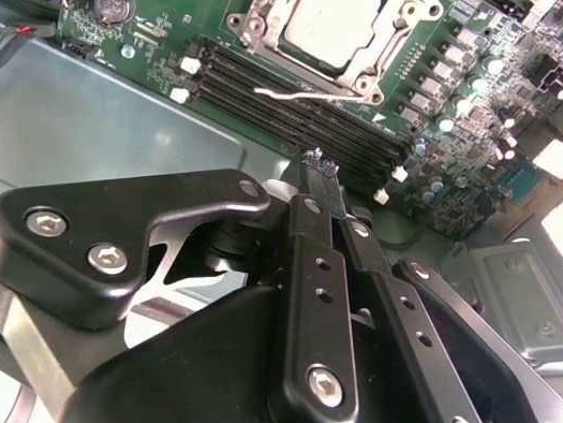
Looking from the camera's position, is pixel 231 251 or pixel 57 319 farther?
pixel 231 251

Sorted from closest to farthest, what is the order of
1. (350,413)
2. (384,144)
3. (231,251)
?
(350,413) < (231,251) < (384,144)

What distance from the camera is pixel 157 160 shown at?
228 millimetres

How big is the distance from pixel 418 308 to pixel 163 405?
5.8 cm

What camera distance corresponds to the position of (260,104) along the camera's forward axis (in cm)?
26.5

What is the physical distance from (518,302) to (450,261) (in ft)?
0.182

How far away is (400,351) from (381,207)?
0.229 metres

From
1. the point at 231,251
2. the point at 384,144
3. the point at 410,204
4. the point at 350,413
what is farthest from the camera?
the point at 410,204

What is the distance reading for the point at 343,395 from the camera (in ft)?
0.210

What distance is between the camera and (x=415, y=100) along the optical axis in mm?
249

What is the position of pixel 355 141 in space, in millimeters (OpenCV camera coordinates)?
(48, -45, 274)

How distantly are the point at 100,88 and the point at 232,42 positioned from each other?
0.275 feet

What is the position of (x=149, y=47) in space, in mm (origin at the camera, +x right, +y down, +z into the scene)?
(-80, -100, 255)

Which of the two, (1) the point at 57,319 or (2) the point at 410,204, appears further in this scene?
(2) the point at 410,204

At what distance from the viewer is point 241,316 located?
7.9 cm

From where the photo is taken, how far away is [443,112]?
0.847 ft

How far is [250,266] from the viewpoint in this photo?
11.3 cm

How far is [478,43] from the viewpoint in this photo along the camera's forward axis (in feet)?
0.764

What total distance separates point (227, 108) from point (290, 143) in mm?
46

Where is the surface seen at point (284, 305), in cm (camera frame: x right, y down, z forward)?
(0.1, 1.8, 8.0)

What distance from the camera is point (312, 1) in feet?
0.731

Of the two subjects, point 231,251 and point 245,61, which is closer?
point 231,251

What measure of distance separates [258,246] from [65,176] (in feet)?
0.400
